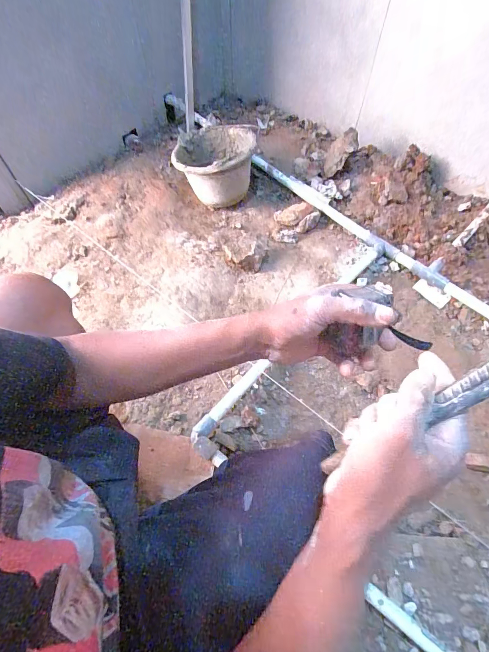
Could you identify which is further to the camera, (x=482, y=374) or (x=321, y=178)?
(x=321, y=178)

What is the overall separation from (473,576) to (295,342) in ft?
2.19

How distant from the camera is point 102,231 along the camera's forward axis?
1.02m

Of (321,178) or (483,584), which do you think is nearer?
(483,584)

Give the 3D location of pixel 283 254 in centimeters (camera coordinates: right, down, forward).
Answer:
(12.0, -21.5, 103.8)

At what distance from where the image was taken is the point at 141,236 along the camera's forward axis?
1012 millimetres

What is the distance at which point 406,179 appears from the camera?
1.10 m

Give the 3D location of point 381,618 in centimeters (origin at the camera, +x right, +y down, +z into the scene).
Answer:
(24.0, 51.3, 60.2)

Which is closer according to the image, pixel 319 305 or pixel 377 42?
pixel 319 305

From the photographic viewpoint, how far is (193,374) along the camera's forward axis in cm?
38.4

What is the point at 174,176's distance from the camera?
1.15 meters

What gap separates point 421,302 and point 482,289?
0.15 meters

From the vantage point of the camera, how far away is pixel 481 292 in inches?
35.74

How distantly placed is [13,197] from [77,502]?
3.503 feet

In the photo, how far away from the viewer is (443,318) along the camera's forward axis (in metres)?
0.94

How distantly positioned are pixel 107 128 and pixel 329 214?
0.84 m

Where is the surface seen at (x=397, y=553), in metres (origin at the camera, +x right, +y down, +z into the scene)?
(0.295, 0.440, 0.661)

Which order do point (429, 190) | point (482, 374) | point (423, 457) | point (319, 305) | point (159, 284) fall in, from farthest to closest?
point (429, 190) → point (159, 284) → point (319, 305) → point (482, 374) → point (423, 457)

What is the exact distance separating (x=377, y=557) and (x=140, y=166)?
1.30 meters

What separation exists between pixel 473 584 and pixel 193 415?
621 mm

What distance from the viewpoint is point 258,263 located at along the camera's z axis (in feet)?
3.16

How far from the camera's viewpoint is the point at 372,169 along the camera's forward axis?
1135 millimetres

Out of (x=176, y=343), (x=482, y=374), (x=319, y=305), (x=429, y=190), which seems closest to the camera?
(x=482, y=374)
